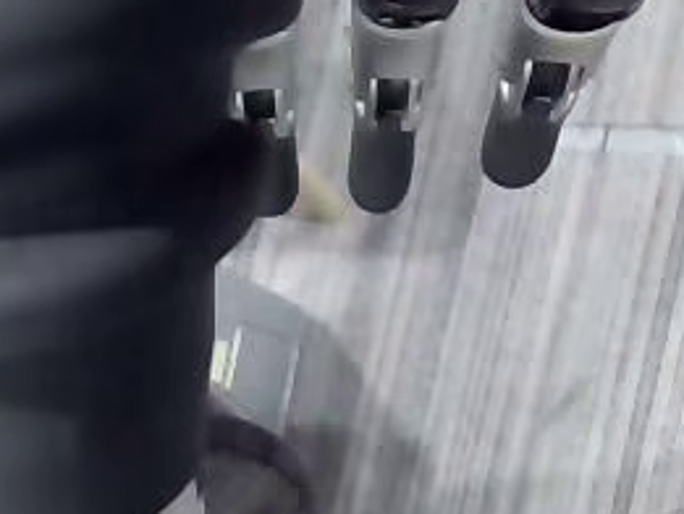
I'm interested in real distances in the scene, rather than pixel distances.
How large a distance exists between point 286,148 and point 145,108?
106mm

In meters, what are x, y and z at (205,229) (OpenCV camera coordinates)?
(-0.010, -0.002, 0.056)

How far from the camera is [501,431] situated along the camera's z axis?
59.7cm

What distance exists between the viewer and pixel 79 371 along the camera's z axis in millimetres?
48

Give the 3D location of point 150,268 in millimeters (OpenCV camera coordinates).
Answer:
(-13, 1, 51)

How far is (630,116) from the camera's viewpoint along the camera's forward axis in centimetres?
62.7

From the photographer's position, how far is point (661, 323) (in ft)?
1.914

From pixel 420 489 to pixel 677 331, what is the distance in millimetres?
216

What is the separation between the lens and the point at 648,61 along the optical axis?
63.3 cm

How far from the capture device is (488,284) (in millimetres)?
630

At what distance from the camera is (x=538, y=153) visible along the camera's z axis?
0.185m

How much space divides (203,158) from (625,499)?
57.3 cm

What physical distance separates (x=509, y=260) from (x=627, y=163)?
0.354 feet

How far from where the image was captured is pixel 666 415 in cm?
56.6

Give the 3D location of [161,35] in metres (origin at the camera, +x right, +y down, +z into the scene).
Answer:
(-0.011, -0.013, 0.048)

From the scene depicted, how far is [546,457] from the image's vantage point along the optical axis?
582 millimetres
